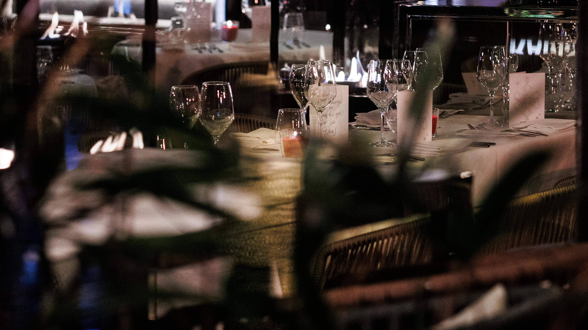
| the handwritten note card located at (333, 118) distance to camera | 7 feet |
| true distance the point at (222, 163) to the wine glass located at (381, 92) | 4 feet |
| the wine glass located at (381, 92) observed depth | 8 feet |
